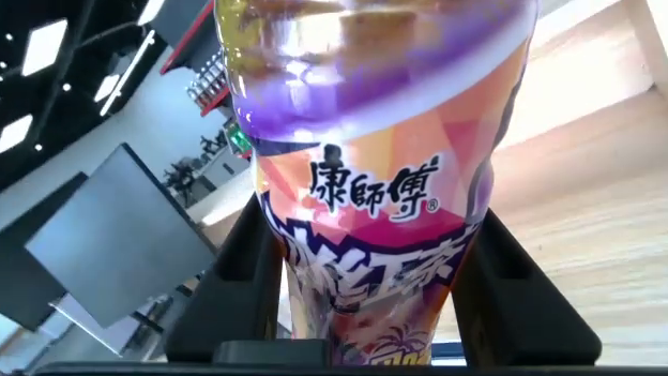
depth of the spot at <621, 313>: 27.5 cm
the spot at <624, 38> observed depth: 38.5 cm
direct distance the spot at <621, 313>–the spot at <568, 222>: 11.0 cm
the spot at <105, 44> z-depth: 366.6 cm
